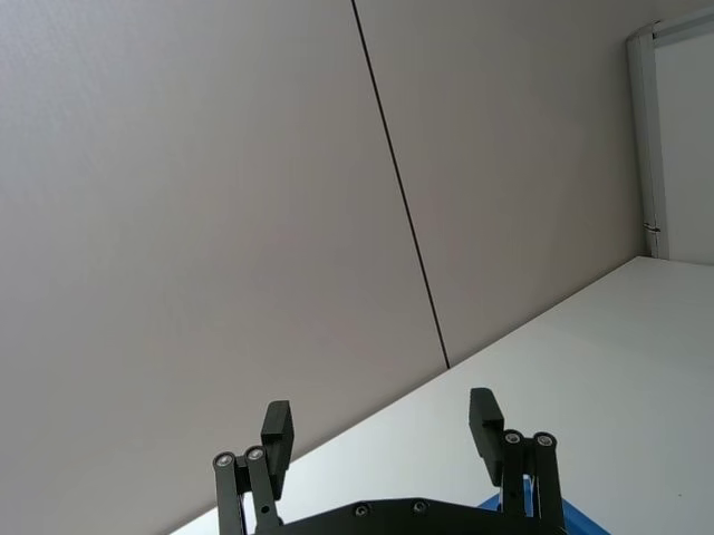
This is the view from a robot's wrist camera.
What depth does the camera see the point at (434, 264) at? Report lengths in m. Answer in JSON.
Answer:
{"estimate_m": 0.582}
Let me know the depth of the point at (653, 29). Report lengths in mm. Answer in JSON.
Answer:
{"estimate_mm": 622}
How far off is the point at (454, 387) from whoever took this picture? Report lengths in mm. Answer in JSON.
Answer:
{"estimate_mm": 566}
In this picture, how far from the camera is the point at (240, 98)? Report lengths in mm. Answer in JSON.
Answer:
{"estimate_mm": 449}
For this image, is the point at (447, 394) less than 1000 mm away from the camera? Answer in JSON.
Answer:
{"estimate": true}
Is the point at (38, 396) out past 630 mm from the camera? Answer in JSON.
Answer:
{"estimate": false}
